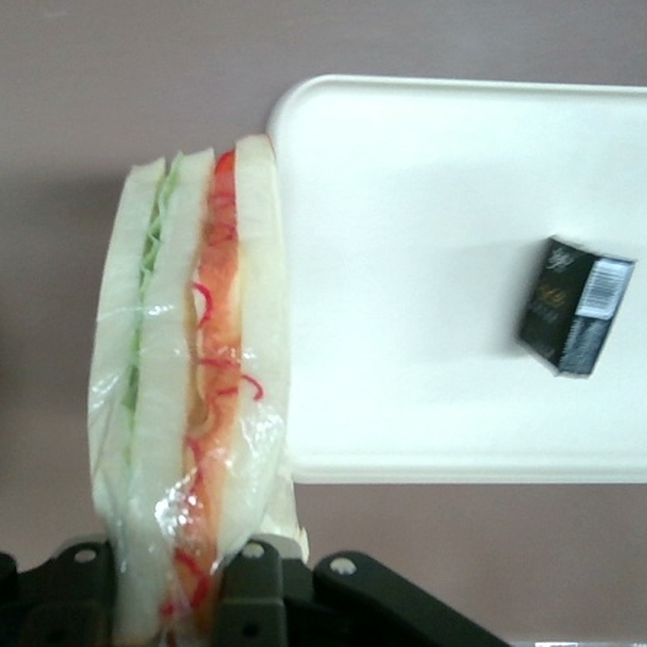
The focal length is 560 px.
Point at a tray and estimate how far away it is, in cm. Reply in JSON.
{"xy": [430, 190], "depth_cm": 34.0}
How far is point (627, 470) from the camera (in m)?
0.404
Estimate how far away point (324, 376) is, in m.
0.376
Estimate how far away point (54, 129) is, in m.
0.328
